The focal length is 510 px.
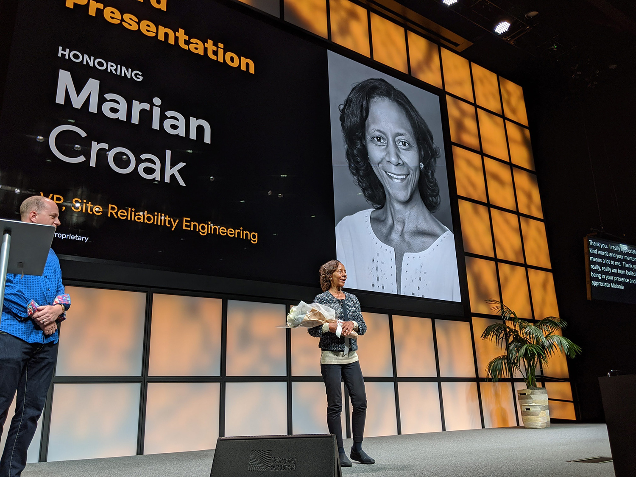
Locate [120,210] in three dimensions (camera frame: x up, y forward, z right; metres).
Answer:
(0.22, 4.07, -1.56)

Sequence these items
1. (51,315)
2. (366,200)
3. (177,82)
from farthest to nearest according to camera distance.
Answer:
(366,200)
(177,82)
(51,315)

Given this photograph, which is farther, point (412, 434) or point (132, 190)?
point (412, 434)

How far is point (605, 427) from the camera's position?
5.91 metres

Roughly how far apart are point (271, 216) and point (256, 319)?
3.24ft

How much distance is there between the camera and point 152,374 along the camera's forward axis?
420cm

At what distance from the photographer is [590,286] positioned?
260 inches

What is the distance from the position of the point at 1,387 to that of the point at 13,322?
0.27 meters

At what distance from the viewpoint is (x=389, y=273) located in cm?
575

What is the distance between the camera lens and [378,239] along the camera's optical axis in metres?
5.80

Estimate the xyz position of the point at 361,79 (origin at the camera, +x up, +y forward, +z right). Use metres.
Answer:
(1.97, 6.38, 0.54)

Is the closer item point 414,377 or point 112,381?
point 112,381

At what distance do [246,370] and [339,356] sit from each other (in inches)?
68.3

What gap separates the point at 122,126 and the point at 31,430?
2816mm

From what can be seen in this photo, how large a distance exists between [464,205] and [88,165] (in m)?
4.94

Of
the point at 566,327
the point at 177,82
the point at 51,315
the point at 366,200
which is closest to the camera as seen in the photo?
the point at 51,315

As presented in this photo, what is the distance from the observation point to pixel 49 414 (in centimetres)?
372

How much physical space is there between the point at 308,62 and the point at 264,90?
84 centimetres

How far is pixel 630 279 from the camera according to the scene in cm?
695

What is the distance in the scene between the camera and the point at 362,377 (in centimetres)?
325

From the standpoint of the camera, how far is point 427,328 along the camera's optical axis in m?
6.18

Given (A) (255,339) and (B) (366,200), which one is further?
(B) (366,200)

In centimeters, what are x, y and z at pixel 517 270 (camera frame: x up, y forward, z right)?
(-47, 754, 294)
